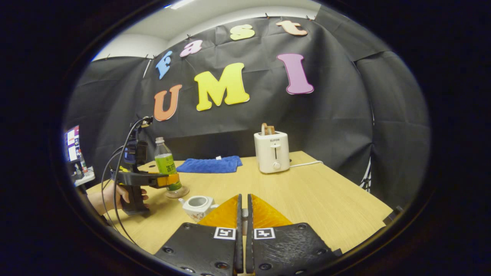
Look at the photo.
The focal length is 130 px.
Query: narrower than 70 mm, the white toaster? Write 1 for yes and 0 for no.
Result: 0
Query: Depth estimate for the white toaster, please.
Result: 456 mm
